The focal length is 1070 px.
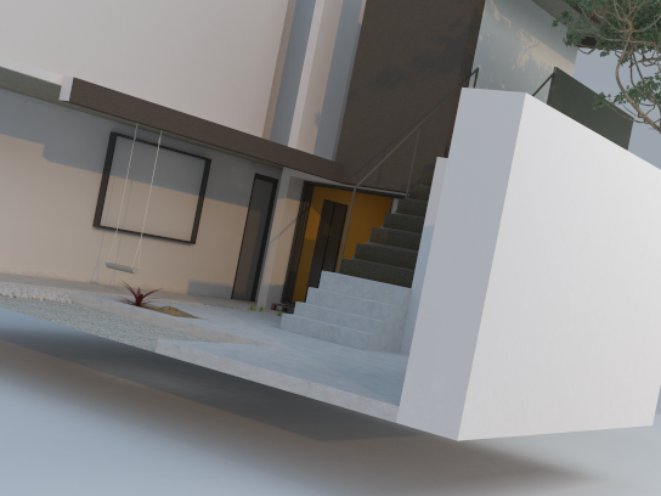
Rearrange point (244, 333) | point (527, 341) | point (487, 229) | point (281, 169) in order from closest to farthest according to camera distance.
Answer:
point (487, 229), point (527, 341), point (244, 333), point (281, 169)

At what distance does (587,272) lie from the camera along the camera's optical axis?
8.52 m

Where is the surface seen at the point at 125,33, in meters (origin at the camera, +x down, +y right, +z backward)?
(-2.84, -2.71, -14.30)

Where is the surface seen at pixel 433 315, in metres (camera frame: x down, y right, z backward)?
(0.46, 0.70, -7.33)

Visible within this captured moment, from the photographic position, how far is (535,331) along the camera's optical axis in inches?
310

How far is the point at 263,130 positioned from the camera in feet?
55.5

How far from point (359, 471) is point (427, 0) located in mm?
8186

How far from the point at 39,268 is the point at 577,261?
7.80m

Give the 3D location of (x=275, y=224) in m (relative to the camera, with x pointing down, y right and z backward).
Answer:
(-0.36, -0.84, -16.37)

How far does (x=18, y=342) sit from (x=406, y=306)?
4.51 m

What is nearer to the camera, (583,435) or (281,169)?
(583,435)

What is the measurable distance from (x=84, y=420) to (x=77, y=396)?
1021mm

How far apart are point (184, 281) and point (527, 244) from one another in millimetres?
9162

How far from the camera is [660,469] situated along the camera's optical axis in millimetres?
12157

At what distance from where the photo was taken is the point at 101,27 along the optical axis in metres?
13.9

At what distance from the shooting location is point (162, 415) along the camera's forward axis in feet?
31.4

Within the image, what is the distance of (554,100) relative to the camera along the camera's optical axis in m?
14.4

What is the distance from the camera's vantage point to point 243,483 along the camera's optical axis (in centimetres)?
752

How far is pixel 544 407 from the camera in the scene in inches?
325

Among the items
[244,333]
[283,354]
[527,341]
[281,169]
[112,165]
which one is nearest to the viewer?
[527,341]

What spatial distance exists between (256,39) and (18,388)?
8.39 m

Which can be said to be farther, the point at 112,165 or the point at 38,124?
the point at 112,165

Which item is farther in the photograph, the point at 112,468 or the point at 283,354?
the point at 283,354
